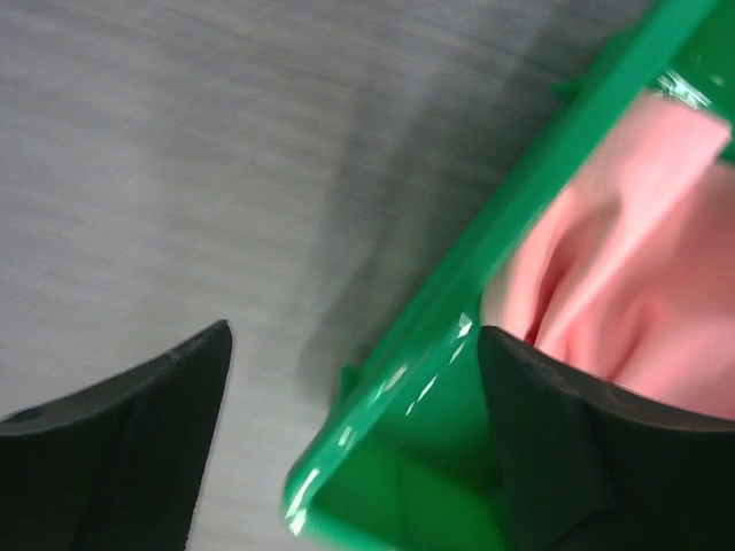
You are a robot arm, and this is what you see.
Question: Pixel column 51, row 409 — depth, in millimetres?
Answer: 79

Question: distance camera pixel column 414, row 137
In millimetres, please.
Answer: 188

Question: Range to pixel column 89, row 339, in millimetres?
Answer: 217

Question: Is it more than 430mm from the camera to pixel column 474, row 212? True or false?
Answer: False.

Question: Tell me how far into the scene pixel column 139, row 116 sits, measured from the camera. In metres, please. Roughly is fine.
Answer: 0.18

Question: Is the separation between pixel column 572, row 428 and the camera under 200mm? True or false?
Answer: True.

